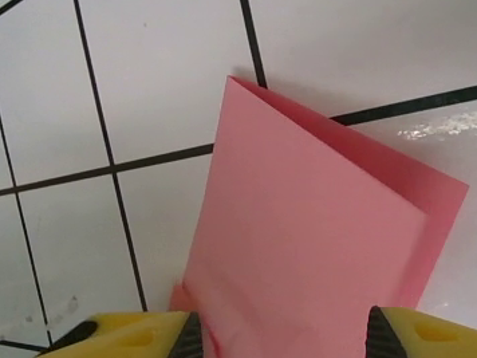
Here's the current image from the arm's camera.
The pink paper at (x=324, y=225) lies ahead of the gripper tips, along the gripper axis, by 0.080 m.
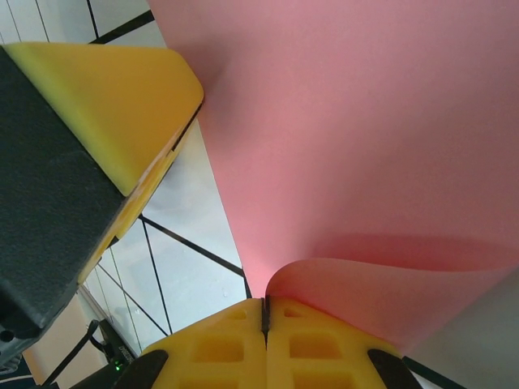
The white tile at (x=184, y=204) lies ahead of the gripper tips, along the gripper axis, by 0.064 m.
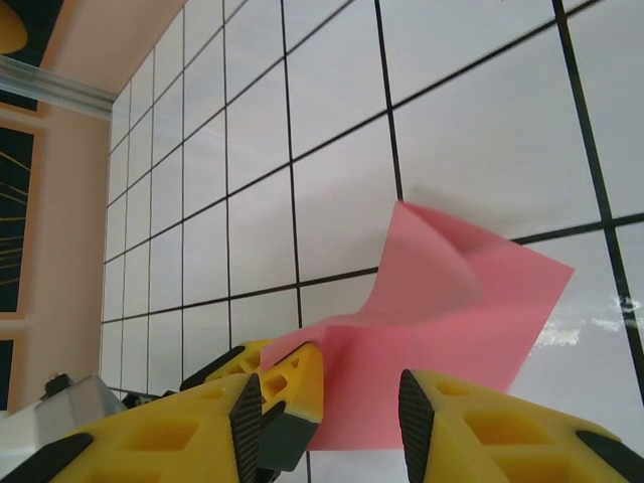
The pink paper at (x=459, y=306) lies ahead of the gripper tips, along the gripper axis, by 0.102 m.
